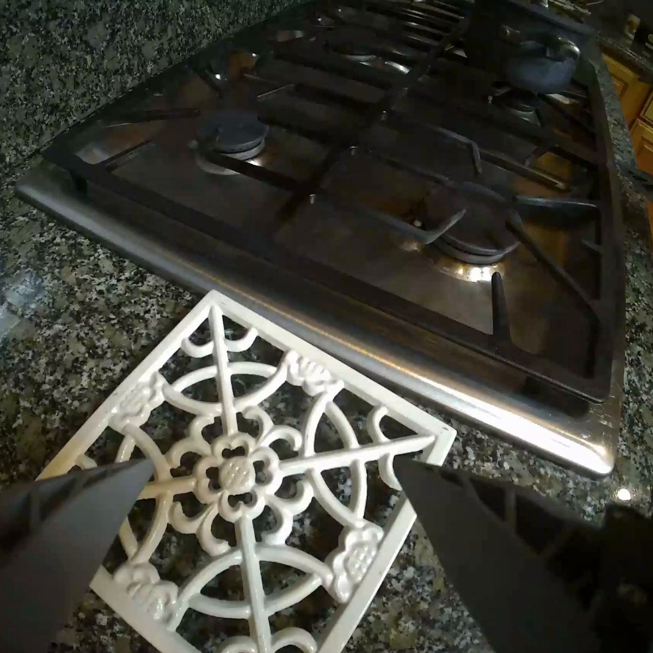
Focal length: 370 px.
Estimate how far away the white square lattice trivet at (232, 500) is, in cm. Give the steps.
Physical span: about 17.1 cm
Edge pixels: (143, 636), (328, 355)
Apparent span = sqrt((328 - 143)^2 + (636 - 355)^2) = 336 px
Distance from the camera = focal length * physical span / apparent span = 370 * 17.1 / 336 = 18.8 cm
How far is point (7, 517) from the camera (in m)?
0.07
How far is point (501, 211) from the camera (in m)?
0.28
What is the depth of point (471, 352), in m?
0.23
